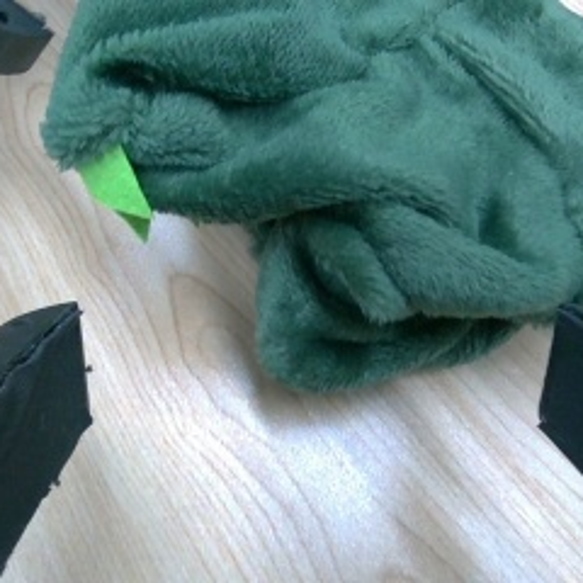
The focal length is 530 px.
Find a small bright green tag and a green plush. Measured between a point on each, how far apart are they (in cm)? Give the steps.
Small bright green tag: at (108, 173), depth ~ 11.1 cm
Green plush: at (404, 132), depth ~ 11.5 cm
Gap across the image ~ 6.4 cm
Depth gap = 11.5 - 11.1 = 0.4 cm
Total distance = sqrt(gap across the image**2 + depth gap**2) = sqrt(6.4**2 + 0.4**2) = 6.4 cm
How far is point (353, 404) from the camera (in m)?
0.142
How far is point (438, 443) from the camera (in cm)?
13.7
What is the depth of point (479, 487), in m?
0.132
